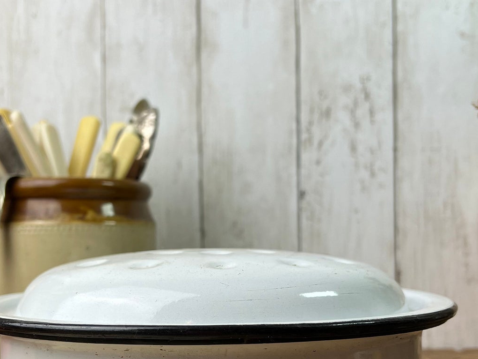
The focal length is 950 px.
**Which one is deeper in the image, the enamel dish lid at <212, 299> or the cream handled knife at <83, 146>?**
The cream handled knife

